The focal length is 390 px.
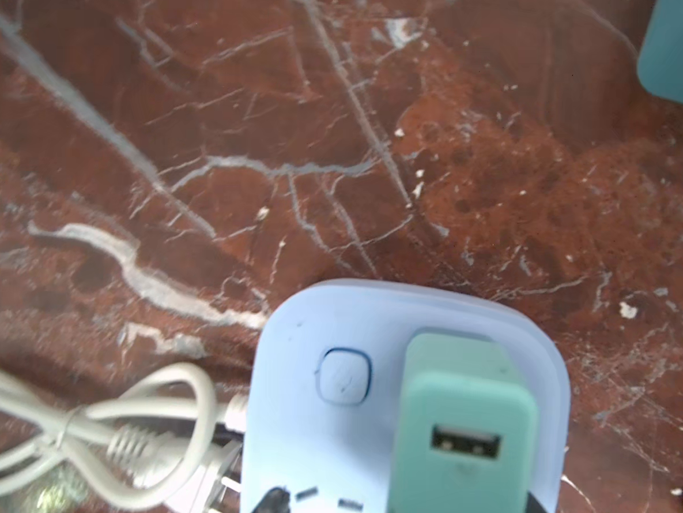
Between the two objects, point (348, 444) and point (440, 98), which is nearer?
point (348, 444)

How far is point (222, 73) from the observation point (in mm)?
158

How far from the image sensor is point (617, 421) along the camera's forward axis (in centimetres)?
12.7

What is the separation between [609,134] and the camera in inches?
5.05

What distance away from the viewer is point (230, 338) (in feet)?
0.52

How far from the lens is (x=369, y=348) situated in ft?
0.38

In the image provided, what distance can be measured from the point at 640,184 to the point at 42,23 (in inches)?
9.10

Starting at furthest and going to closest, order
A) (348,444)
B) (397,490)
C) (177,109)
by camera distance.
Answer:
1. (177,109)
2. (348,444)
3. (397,490)

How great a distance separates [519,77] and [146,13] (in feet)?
0.46

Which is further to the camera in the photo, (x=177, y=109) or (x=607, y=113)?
(x=177, y=109)

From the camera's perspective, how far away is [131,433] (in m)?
0.15

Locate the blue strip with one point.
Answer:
(310, 326)

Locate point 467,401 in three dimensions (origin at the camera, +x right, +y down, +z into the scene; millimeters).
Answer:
(23, 25, 67)

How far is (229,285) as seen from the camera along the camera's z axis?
6.26 inches

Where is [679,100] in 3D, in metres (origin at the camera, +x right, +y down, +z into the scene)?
(0.115, -0.050, 0.121)

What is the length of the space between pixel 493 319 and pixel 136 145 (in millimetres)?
147

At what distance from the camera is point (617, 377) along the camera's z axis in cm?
12.7

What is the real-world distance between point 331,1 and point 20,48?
0.12 metres
